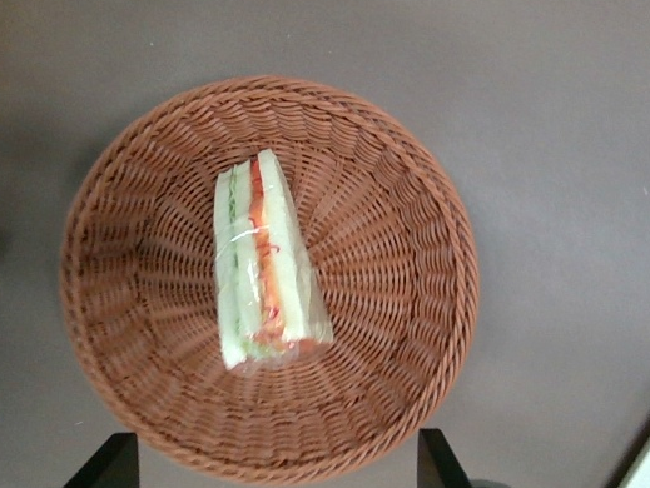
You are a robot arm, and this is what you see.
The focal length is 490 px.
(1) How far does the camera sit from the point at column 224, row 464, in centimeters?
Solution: 36.2 centimeters
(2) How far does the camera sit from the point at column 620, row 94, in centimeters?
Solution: 36.4 centimeters
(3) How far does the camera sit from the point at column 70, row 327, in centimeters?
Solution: 35.0 centimeters
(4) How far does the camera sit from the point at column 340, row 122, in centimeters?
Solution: 33.0 centimeters
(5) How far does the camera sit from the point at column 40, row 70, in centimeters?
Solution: 37.8 centimeters
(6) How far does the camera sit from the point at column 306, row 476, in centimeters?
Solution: 35.8 centimeters
